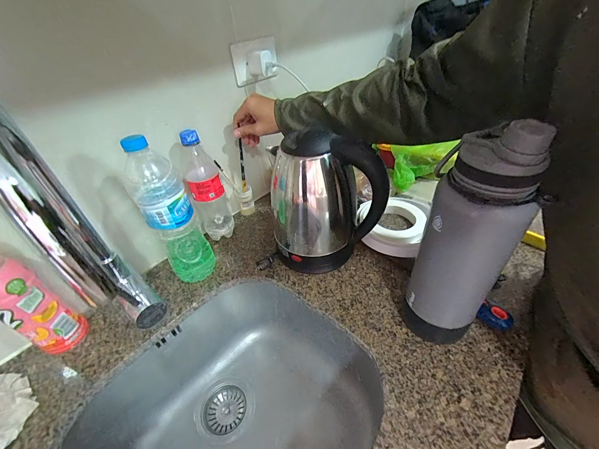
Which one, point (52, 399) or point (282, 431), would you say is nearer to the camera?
point (52, 399)

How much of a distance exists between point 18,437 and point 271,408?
370mm

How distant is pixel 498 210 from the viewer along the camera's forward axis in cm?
24.6

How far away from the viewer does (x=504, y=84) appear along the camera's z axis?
0.28 metres

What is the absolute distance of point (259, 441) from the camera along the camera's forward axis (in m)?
0.49

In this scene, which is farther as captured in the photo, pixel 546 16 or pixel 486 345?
pixel 486 345

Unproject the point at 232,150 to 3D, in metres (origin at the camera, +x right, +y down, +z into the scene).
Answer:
(-0.148, -0.163, 0.590)

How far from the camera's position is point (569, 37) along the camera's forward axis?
0.23 meters

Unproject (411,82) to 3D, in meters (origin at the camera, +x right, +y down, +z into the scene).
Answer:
(0.166, -0.211, 0.397)

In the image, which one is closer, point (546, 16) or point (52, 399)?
point (546, 16)

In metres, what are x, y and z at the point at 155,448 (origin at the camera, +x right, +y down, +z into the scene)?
(-0.259, 0.403, 0.480)

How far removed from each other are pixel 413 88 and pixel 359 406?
0.56m

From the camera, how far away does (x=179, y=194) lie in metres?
0.41

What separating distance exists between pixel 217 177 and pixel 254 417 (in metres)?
0.48

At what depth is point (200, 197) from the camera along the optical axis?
20.27 inches

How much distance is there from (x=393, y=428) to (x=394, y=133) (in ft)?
1.38

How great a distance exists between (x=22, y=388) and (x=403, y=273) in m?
0.61

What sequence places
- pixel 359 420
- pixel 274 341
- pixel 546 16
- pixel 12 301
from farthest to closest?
pixel 274 341 > pixel 359 420 > pixel 12 301 > pixel 546 16

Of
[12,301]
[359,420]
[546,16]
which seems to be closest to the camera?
[546,16]

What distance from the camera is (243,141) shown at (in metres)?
0.56

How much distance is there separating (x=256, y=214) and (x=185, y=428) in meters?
0.46

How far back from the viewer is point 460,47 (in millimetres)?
310

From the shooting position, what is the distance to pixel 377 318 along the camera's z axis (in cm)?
42.5
